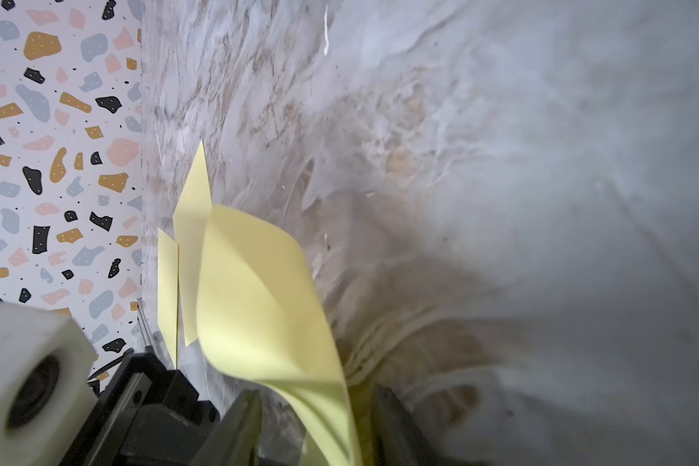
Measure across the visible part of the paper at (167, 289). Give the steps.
Actual span ≈ 14.3 cm
Opposite edges: (167, 346), (168, 235)
Span in pixels = sqrt((168 - 167)^2 + (346 - 235)^2) = 111 px
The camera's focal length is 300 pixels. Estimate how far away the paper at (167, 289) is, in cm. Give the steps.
Distance = focal length * actual span / span in pixels = 300 * 14.3 / 111 = 38.6 cm
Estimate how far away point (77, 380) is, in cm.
9.4
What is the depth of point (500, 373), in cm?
6.9
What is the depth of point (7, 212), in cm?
55.9
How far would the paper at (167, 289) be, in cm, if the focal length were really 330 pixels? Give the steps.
Distance = focal length * actual span / span in pixels = 330 * 14.3 / 111 = 42.5 cm
